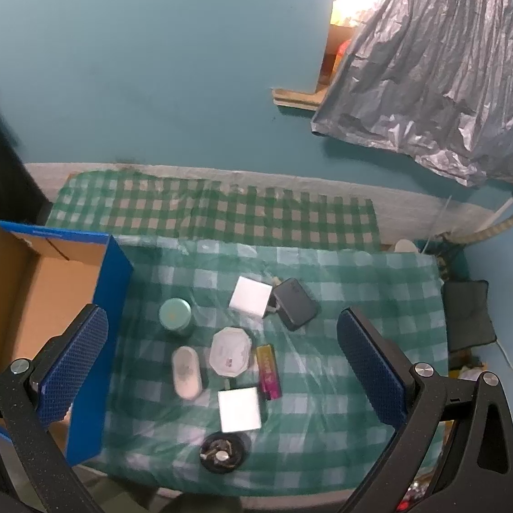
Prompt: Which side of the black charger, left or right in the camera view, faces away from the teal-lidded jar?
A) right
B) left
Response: A

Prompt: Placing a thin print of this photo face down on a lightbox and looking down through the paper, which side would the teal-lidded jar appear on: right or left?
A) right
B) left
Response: A

